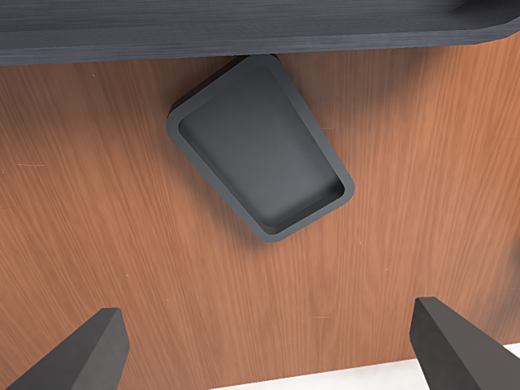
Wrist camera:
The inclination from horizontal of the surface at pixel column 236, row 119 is 0°.
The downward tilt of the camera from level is 57°.
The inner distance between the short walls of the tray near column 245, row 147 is 3.4 in.
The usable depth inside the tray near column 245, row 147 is 0.3 in.
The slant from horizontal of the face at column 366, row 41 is 0°.
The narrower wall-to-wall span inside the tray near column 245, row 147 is 2.1 in.
